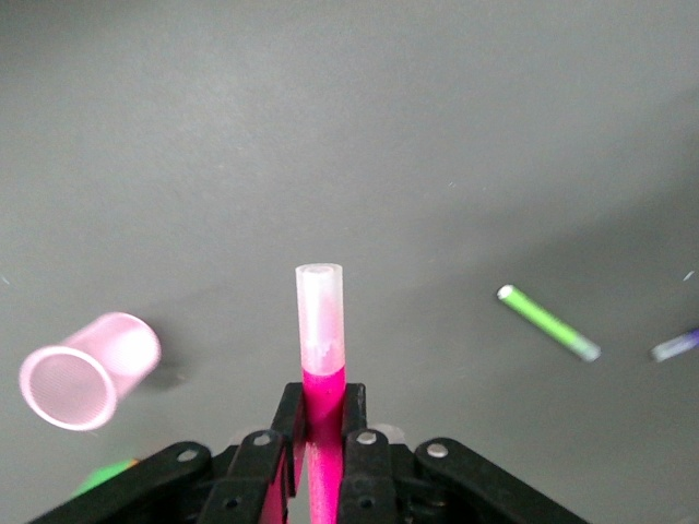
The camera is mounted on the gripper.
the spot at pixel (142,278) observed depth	47 centimetres
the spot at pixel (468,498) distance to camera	9 centimetres
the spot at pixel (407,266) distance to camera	45 centimetres
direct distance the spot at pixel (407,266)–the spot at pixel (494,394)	19 centimetres
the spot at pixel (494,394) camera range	49 centimetres
